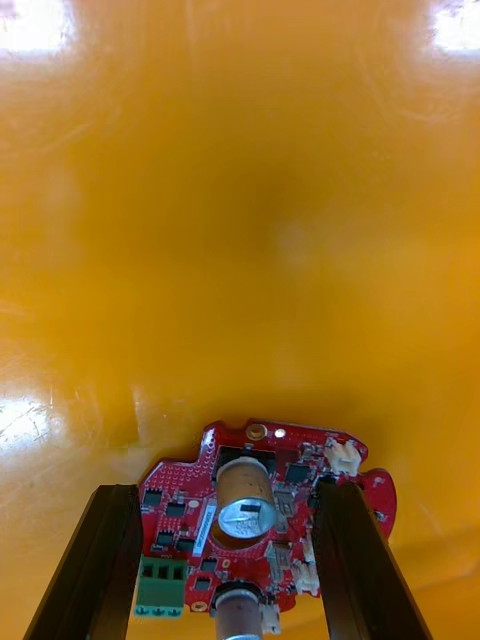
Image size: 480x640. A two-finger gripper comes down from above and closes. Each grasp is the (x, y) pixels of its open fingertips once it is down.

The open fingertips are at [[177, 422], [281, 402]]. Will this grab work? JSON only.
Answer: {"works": false, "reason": "misses"}

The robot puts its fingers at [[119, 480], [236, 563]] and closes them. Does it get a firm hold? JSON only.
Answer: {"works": false, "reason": "misses"}

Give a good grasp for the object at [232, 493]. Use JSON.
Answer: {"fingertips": [[178, 491], [307, 469]]}

